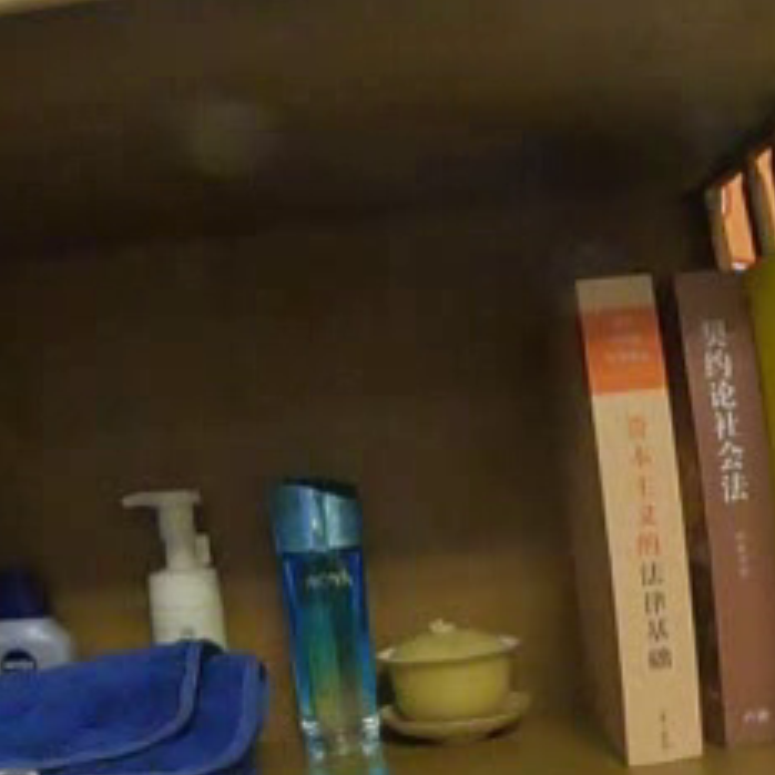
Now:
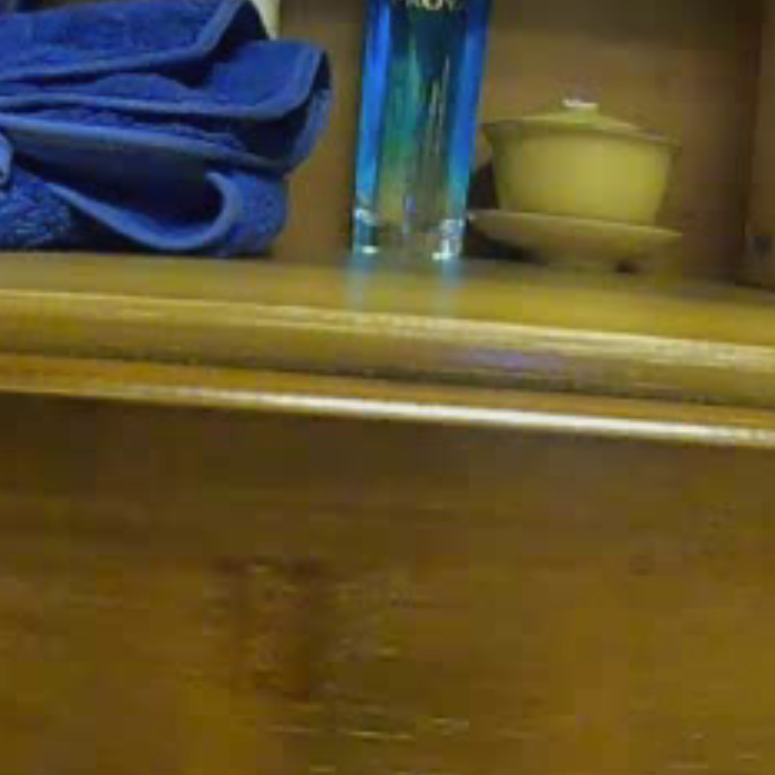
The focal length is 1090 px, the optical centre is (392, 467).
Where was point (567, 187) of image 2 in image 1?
[442, 701]
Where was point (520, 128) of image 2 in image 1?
[403, 663]
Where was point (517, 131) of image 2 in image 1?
[401, 665]
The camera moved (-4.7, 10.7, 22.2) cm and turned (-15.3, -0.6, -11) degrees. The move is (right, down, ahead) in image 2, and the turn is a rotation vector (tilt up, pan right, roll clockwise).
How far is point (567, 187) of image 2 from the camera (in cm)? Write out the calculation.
Match in image 1: (442, 701)
Lens distortion: too large to triangulate
Depth by eye: about 40.5 cm
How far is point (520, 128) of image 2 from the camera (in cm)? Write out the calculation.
Match in image 1: (403, 663)
Lens distortion: too large to triangulate
Depth by eye: about 40.3 cm
